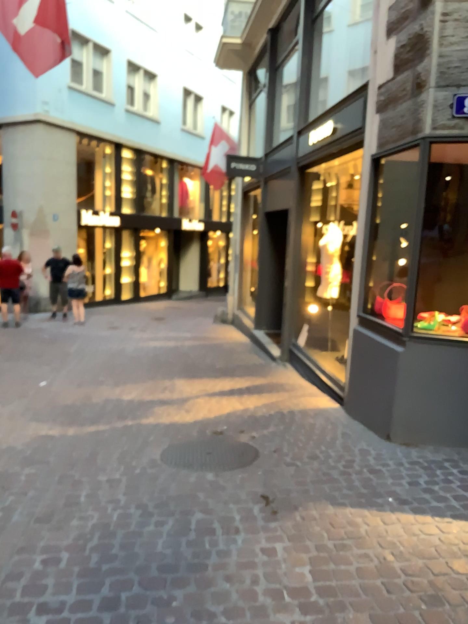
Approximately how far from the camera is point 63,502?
2.88 m

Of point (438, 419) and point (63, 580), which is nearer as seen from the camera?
point (63, 580)

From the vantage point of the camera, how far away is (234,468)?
3.43 m

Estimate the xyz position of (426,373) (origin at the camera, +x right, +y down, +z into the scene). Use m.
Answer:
(1.44, 0.50, 3.91)

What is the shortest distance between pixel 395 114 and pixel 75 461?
358cm

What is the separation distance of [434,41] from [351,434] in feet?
9.57

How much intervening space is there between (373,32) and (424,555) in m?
4.04

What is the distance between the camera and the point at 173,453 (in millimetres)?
3701

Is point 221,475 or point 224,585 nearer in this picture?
point 224,585

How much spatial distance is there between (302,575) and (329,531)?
1.38 ft

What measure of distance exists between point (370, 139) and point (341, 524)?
322cm

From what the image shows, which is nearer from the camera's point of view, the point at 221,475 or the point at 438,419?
the point at 221,475

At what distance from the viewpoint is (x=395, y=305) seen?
457 cm

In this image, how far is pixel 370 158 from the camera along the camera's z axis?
457 cm

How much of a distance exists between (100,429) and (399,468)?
90.4 inches

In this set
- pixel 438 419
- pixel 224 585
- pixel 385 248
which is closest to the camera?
pixel 224 585

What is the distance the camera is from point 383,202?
480cm

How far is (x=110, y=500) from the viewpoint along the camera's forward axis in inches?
115

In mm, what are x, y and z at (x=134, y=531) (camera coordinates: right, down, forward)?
(-482, 1101, 2568)

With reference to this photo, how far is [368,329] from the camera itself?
177 inches

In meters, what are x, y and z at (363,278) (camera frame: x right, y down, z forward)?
(1.22, -0.26, 4.94)

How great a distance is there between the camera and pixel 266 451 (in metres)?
3.77

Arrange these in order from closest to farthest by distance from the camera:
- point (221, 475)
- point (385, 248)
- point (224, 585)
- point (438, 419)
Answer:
point (224, 585) → point (221, 475) → point (438, 419) → point (385, 248)
